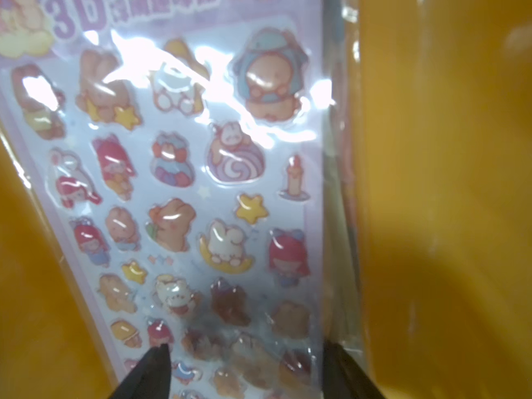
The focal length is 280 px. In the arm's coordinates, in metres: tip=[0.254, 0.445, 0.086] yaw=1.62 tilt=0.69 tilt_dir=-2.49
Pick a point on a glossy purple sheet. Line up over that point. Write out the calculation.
Glossy purple sheet: pixel (181, 171)
Where the gripper would land: (251, 356)
Error right in the image ~ -0.008 m
Error up in the image ~ 0.057 m
Image right, in the arm's axes = (cos(yaw), sin(yaw)) = (cos(1.62), sin(1.62)) = (-0.049, 0.999)
Image up, in the arm's axes = (-sin(yaw), cos(yaw)) = (-0.999, -0.049)
Move = error right * image right + error up * image up = -0.008 * (-0.049, 0.999) + 0.057 * (-0.999, -0.049) = (-0.057, -0.011) m
Goal = tip + move = (0.254, 0.445) + (-0.057, -0.011) = (0.197, 0.434) m
Length of the move = sqrt((-0.057)**2 + (-0.011)**2) = 0.058 m
Lined up before moving (within 0.02 m)? 0.058 >= 0.02, so no
